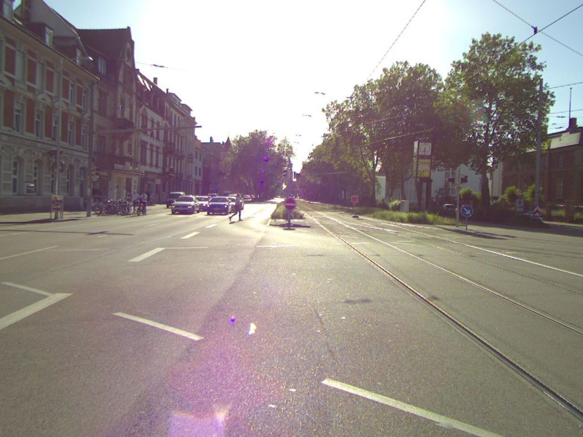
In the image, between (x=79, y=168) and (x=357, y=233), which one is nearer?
(x=357, y=233)

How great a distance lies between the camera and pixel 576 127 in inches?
2694

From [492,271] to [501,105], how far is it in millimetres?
40026

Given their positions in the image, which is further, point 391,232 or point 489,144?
point 489,144

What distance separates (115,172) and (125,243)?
34896 mm

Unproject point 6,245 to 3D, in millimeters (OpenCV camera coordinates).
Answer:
(-7468, 683, 11767)

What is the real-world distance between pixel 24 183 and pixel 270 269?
27.1m

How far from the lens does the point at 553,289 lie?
8.40 m

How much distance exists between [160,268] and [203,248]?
11.0ft

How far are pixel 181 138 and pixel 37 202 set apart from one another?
4607 cm

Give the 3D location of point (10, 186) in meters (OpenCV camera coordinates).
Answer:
(-17.76, -1.93, 28.28)

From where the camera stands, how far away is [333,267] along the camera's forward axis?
9.75 metres

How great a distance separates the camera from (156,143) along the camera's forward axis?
200 ft

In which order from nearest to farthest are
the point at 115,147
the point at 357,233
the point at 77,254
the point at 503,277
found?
the point at 503,277, the point at 77,254, the point at 357,233, the point at 115,147

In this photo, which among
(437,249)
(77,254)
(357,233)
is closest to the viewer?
(77,254)

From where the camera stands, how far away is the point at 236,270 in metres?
8.88

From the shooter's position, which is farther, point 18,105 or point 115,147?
point 115,147

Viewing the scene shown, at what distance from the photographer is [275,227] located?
69.6ft

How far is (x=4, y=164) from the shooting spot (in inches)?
1082

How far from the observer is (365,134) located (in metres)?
77.8

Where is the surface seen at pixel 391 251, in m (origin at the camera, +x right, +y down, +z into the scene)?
(2.70, 0.87, 13.17)

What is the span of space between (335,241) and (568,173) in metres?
61.2

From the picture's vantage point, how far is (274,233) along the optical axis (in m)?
18.1
